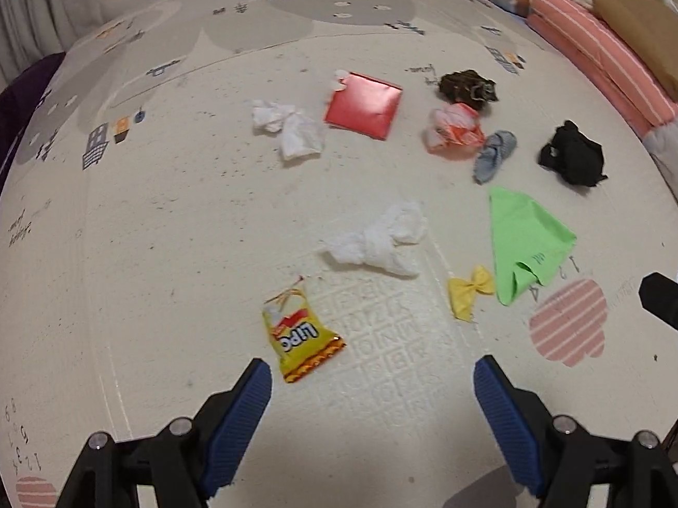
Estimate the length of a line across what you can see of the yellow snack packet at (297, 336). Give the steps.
Physical size: about 7.7 cm
Edge pixels: (271, 299), (317, 365)
Apparent size = sqrt((317 - 271)^2 + (365 - 299)^2) = 80 px
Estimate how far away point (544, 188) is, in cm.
42.4
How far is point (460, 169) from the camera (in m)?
0.407
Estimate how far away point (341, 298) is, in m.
0.323
